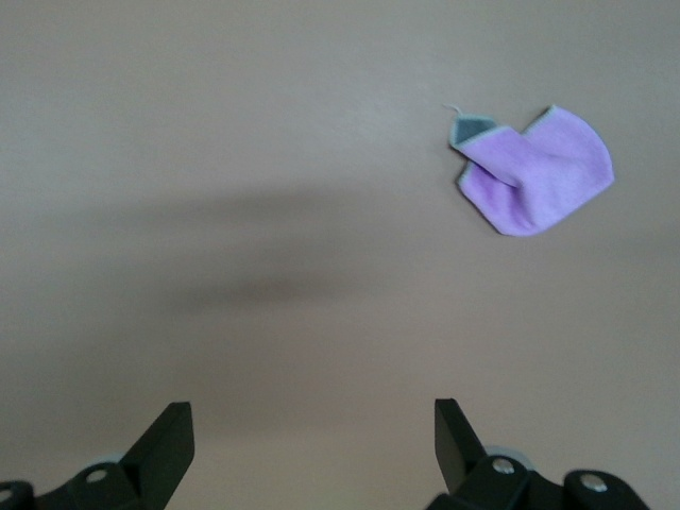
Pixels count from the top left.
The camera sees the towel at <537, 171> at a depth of 45.4 centimeters.
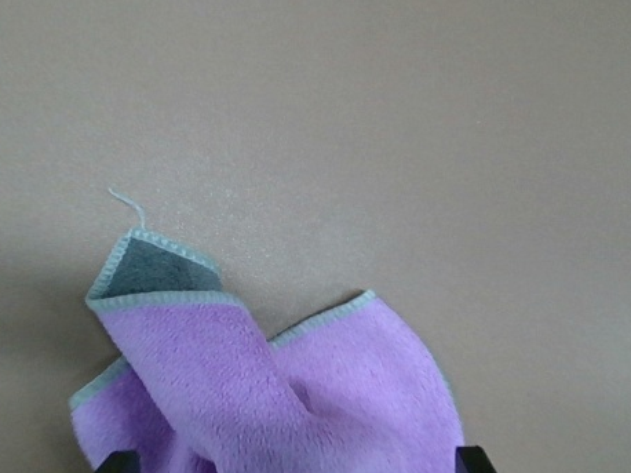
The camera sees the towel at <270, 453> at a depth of 21.3 centimeters.
